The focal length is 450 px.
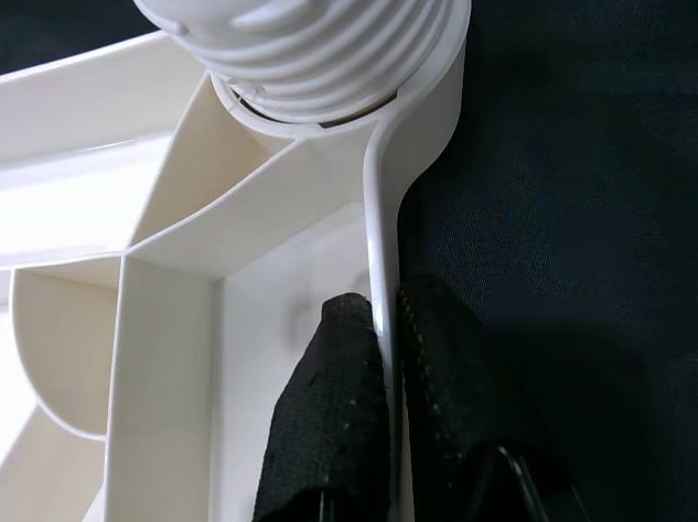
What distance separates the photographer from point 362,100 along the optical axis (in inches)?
3.56

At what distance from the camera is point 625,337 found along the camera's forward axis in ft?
0.332

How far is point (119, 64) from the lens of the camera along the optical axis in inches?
5.90

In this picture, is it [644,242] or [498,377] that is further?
[644,242]

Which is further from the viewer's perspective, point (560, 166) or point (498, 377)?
point (560, 166)

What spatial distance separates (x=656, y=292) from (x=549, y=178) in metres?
0.037

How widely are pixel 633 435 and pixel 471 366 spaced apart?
0.058 m

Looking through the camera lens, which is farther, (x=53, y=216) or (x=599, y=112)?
(x=53, y=216)

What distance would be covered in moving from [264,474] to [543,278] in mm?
82

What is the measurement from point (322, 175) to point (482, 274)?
0.048 m

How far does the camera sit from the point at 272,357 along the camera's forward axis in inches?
5.33

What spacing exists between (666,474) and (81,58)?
202 mm

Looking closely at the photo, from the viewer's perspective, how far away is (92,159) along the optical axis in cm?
19.3

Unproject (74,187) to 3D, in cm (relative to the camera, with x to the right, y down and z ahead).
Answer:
(-11.8, -3.1, 19.3)

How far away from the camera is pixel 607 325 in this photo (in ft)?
0.338

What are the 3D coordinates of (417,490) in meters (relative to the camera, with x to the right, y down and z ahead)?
(0.011, 0.035, 0.069)

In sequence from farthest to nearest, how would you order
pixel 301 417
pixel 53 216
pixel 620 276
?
pixel 53 216 → pixel 620 276 → pixel 301 417

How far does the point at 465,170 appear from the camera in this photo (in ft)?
0.405

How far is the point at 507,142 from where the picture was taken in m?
0.121

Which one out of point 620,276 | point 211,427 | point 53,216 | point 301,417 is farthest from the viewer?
point 53,216

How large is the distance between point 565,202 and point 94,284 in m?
0.140

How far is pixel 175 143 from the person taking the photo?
0.435 ft

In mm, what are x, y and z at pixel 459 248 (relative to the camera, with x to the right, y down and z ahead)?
(29, -3, 119)
